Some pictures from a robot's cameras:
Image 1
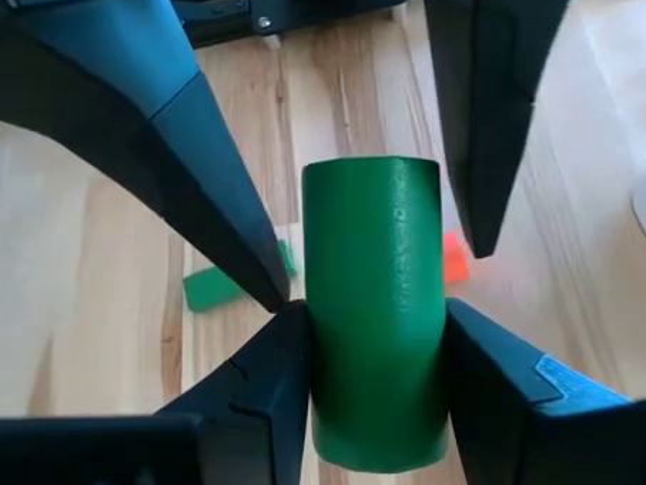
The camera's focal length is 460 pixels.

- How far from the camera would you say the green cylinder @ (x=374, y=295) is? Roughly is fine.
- 9 centimetres
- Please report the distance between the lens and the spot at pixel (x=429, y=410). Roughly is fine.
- 9 centimetres
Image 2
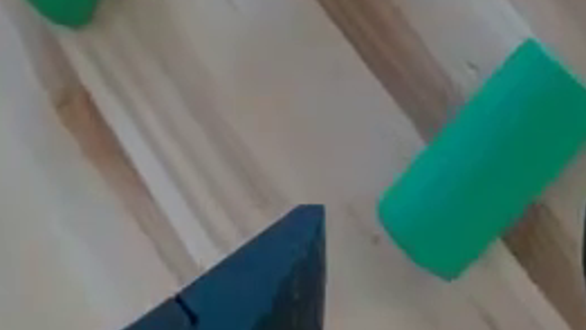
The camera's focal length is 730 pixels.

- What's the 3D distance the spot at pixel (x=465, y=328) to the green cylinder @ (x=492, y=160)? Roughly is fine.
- 6 centimetres
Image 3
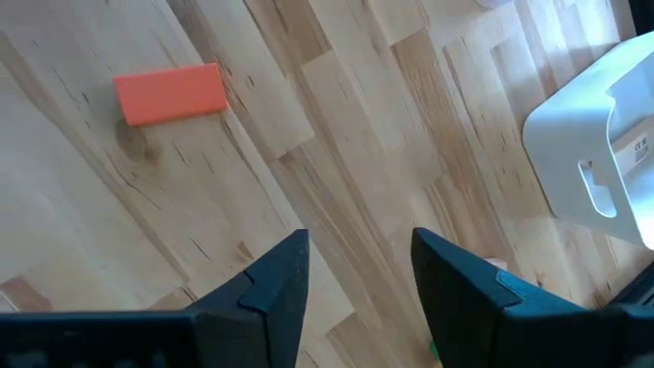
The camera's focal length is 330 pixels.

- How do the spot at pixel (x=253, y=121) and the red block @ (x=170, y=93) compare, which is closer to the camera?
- the red block @ (x=170, y=93)
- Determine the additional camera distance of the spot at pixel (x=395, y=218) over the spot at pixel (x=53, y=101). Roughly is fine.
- 9 centimetres
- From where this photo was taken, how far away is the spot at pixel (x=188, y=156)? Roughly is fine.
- 23 centimetres
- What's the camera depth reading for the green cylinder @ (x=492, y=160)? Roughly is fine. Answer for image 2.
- 18 centimetres
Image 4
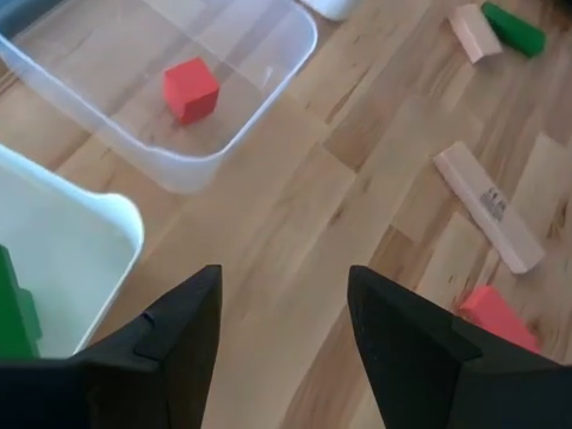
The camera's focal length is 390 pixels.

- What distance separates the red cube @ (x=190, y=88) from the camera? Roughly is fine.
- 27 centimetres
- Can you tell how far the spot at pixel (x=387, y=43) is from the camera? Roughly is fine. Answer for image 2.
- 22 centimetres
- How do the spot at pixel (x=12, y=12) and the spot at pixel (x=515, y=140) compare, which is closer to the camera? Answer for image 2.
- the spot at pixel (x=515, y=140)
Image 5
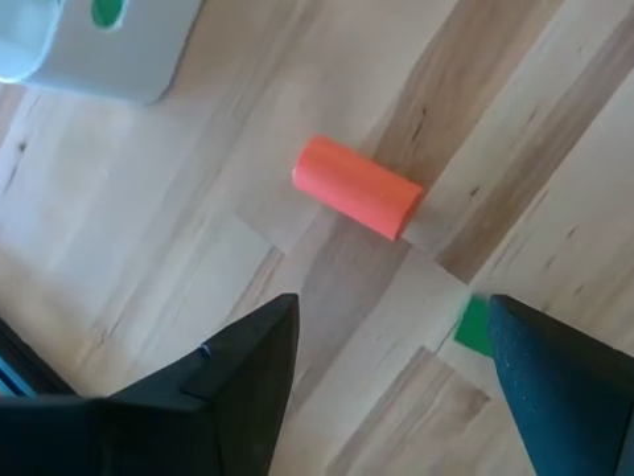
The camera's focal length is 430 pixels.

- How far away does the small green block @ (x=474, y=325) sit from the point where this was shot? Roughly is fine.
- 20 centimetres
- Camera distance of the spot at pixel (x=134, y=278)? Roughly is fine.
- 29 centimetres
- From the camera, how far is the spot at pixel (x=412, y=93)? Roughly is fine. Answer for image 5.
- 22 centimetres
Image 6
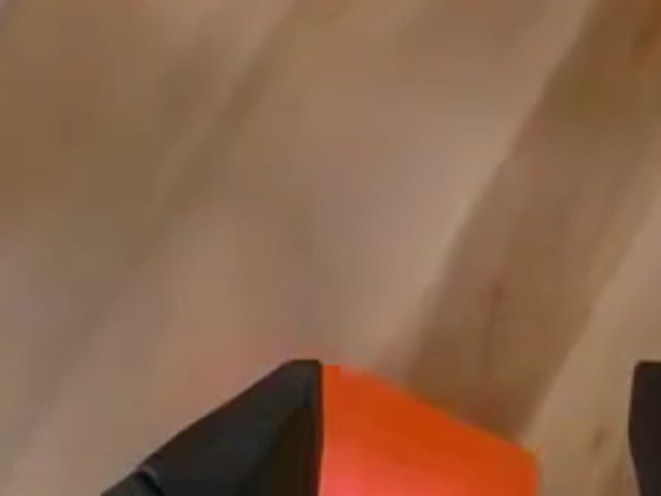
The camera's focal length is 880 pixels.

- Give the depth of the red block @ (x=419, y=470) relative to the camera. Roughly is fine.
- 21 centimetres
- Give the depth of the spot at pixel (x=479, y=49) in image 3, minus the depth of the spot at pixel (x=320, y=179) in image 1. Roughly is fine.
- 20 centimetres
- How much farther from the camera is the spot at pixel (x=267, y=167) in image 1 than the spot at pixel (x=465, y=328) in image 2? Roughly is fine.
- 14 centimetres
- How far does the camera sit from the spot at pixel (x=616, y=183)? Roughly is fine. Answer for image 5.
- 19 centimetres
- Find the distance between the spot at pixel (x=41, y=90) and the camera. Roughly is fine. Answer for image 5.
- 31 centimetres
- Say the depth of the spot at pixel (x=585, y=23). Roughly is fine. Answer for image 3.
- 33 centimetres
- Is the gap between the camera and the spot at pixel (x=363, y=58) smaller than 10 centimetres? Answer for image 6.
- no
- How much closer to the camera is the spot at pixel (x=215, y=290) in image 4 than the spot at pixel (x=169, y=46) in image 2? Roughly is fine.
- 17 centimetres
